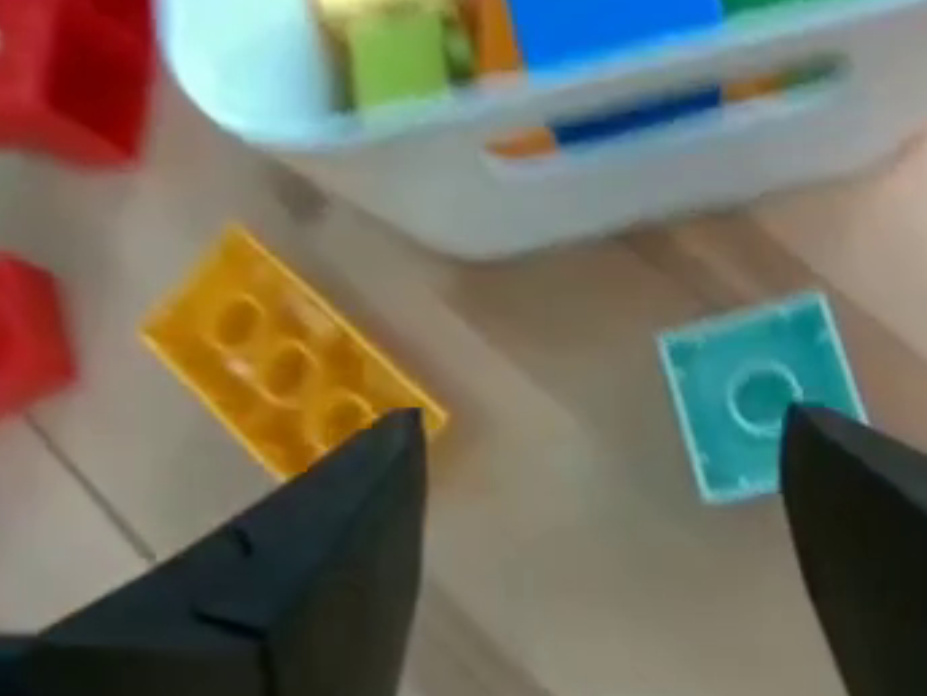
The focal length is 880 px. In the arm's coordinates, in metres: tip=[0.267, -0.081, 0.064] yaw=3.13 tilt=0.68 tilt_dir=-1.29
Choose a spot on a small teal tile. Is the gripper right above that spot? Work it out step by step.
Small teal tile: pixel (758, 395)
Where the gripper would land: (673, 497)
Gap right in the picture: about 0.018 m
Gap up in the picture: about 0.017 m
Picture right, in the arm's axes = (cos(yaw), sin(yaw)) = (cos(3.13), sin(3.13)) = (-1.000, 0.012)
Picture up, in the arm's axes = (-sin(yaw), cos(yaw)) = (-0.012, -1.000)
Move = gap right * picture right + gap up * picture up = 0.018 * (-1.000, 0.012) + 0.017 * (-0.012, -1.000) = (-0.018, -0.017) m
New position = tip + move = (0.267, -0.081) + (-0.018, -0.017) = (0.249, -0.098) m
Distance to move = sqrt((-0.018)^2 + (-0.017)^2) = 0.025 m
Lined up (within 0.02 m)? 0.025 >= 0.02, so no
